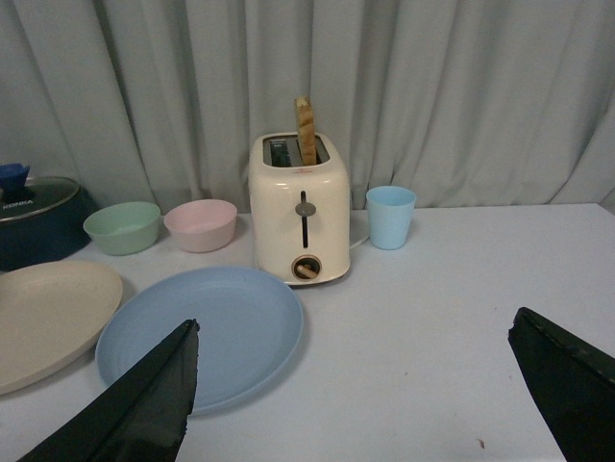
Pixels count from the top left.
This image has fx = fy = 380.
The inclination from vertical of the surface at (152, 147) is 4 deg.
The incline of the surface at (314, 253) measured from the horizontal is 83 deg.
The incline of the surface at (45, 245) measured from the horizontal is 84 deg.
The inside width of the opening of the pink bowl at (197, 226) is 10.5 cm.
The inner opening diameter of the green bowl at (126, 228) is 10.3 cm.
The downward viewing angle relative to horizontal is 30 deg.
